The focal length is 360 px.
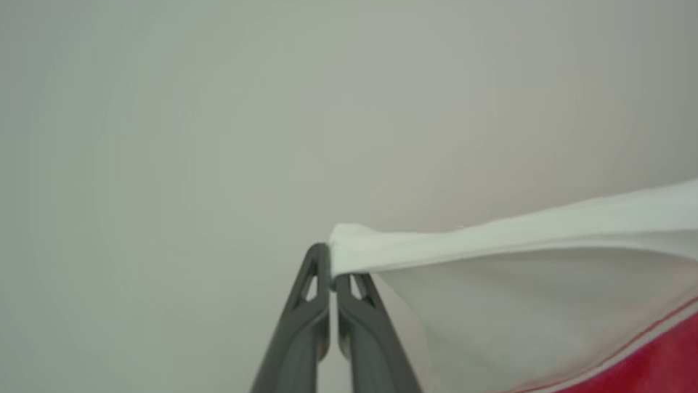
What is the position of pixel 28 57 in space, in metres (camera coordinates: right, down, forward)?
(-0.243, -0.106, 0.249)

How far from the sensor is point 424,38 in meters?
0.30

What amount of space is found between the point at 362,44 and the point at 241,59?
99mm

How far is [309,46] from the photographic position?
11.48 inches

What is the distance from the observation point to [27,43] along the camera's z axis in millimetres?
249

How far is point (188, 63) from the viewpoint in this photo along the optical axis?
0.28 metres

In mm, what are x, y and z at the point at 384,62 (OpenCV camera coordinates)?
(29, -110, 299)

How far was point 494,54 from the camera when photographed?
309 mm

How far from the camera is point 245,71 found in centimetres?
28.6

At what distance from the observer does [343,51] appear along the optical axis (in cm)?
29.5

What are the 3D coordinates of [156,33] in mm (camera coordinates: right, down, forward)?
(-151, -128, 271)

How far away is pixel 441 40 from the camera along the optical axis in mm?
305

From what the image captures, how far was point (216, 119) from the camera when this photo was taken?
0.29m
